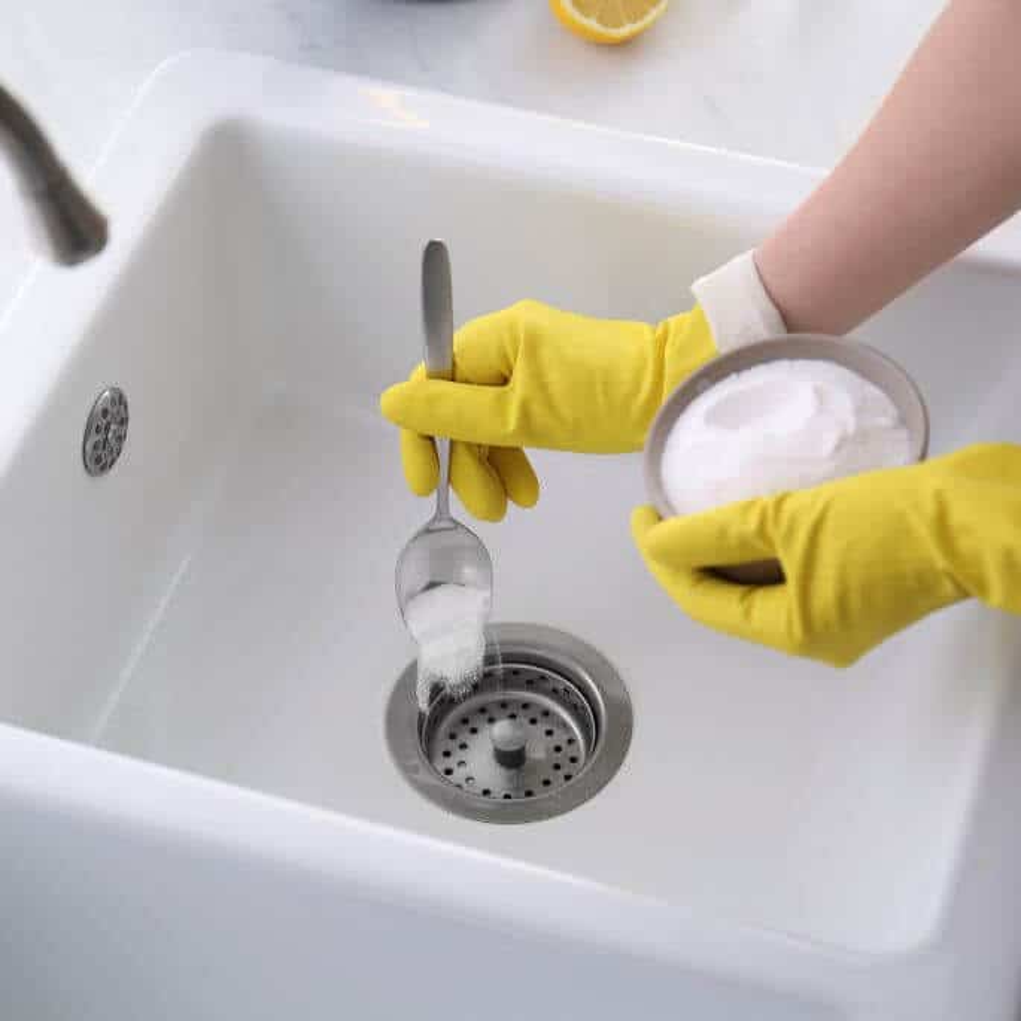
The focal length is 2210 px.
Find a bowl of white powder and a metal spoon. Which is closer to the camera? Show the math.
Bowl of white powder: pixel (780, 427), depth ≈ 81.8 cm
Metal spoon: pixel (440, 531), depth ≈ 102.4 cm
Comparison: 81.8 < 102.4
Answer: bowl of white powder
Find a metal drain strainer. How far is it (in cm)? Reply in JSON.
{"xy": [517, 729], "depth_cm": 100.4}
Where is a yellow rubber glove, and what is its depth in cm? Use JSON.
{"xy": [538, 397], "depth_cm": 93.5}
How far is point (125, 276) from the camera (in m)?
0.983
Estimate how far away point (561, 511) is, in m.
1.097
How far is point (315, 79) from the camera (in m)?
1.055
